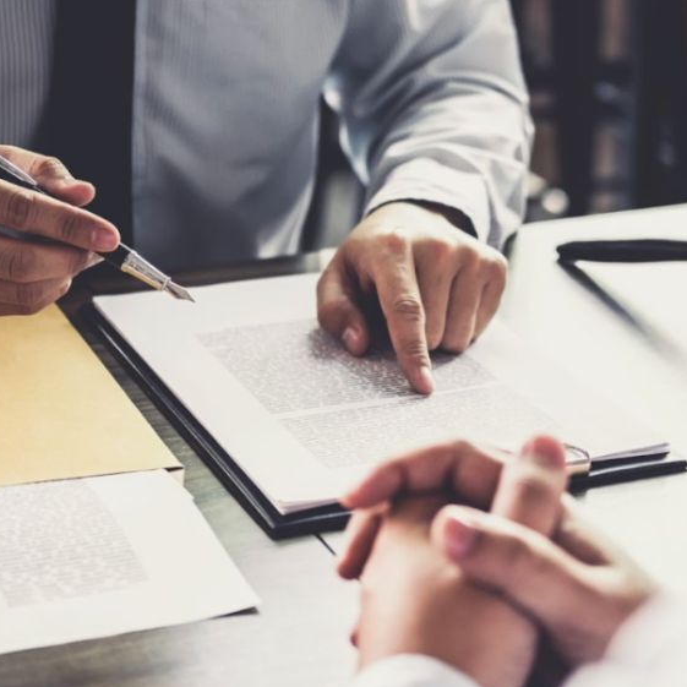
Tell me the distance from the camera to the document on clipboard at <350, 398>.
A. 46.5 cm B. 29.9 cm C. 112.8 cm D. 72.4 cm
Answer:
C
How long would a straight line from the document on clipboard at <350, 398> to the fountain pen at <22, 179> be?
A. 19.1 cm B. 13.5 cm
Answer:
A
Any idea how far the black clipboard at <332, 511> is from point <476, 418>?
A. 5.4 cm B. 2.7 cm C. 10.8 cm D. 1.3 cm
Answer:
C
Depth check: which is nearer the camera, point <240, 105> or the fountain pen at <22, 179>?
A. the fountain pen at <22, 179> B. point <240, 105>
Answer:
A
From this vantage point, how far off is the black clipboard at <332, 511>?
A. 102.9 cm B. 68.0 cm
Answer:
A
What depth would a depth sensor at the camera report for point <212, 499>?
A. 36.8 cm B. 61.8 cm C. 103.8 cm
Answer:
C
